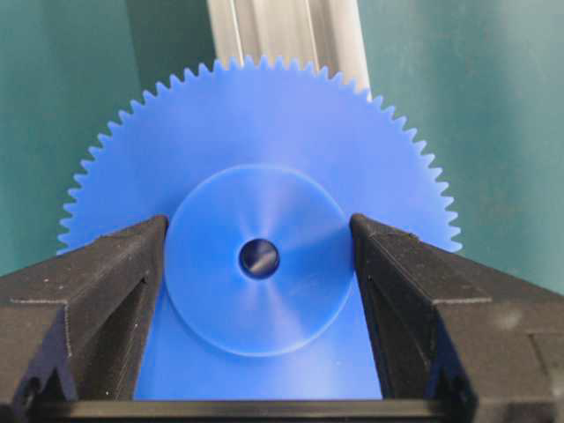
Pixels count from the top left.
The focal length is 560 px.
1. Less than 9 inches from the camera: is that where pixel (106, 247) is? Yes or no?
yes
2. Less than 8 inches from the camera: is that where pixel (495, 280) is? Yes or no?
yes
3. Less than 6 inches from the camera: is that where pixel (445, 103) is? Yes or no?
no
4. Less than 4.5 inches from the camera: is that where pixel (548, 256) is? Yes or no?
no
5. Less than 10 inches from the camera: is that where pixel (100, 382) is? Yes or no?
yes
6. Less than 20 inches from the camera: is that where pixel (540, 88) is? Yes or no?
yes
